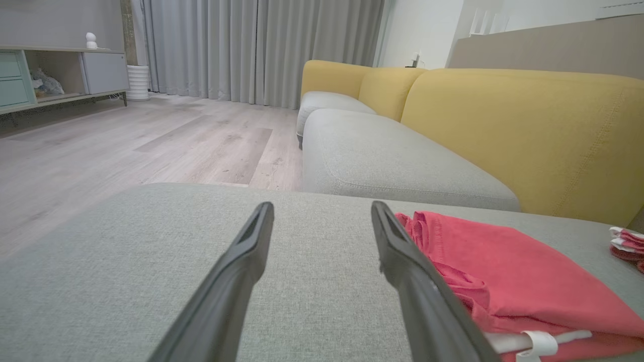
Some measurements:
the point at (460, 55) vs the point at (504, 91) nearer camera: the point at (504, 91)
closer: the point at (293, 113) or the point at (436, 77): the point at (436, 77)
farther object (the point at (126, 314) | the point at (79, 176)): the point at (79, 176)
measured distance the point at (504, 91) to the point at (293, 113): 2.71 meters
